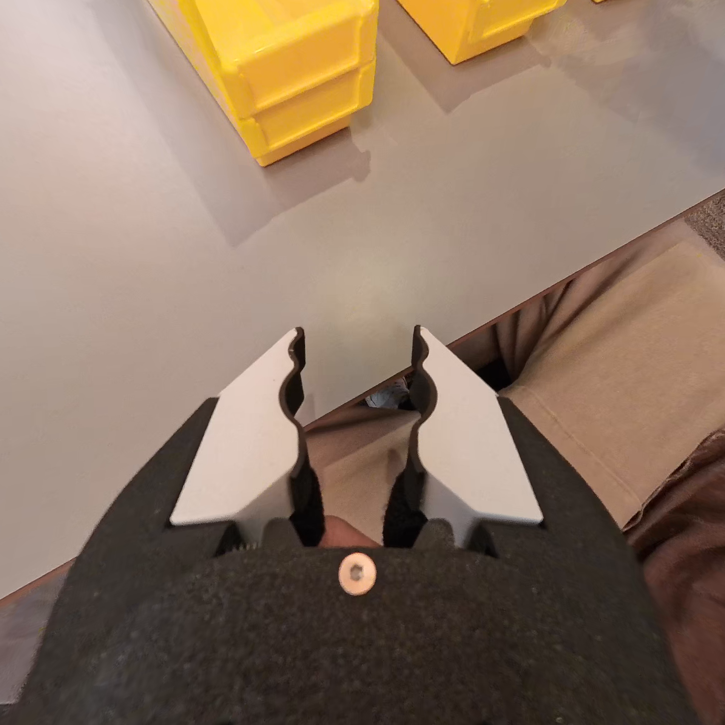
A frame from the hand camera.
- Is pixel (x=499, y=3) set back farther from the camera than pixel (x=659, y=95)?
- no
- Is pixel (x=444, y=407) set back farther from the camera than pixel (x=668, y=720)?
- yes
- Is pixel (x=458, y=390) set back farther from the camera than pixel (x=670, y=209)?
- no
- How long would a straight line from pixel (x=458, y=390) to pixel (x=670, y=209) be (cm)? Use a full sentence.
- The distance separating pixel (x=458, y=390) and pixel (x=670, y=209) is roughly 27.5cm.
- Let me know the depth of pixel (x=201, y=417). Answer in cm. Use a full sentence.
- Pixel (x=201, y=417) appears at a camera distance of 8.6cm.
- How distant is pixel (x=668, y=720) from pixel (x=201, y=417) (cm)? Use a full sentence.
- Measured point to point, pixel (x=201, y=417) and pixel (x=668, y=720) are 10.1cm apart.
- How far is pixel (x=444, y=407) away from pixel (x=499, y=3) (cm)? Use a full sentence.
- The estimated distance from pixel (x=499, y=3) to pixel (x=444, y=407) is 31.4cm.
